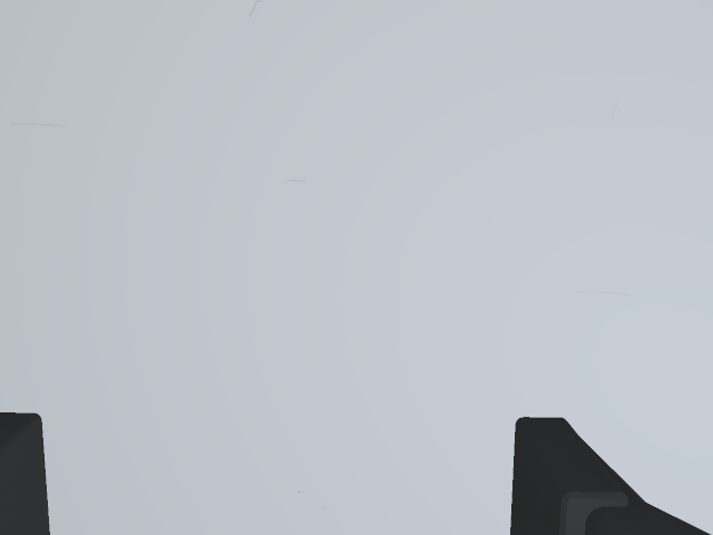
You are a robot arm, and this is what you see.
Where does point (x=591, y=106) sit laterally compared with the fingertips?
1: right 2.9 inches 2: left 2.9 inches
1
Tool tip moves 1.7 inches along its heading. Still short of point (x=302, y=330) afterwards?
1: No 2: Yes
2
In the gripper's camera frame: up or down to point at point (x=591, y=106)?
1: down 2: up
2
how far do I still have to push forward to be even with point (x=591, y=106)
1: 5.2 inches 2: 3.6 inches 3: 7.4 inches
2
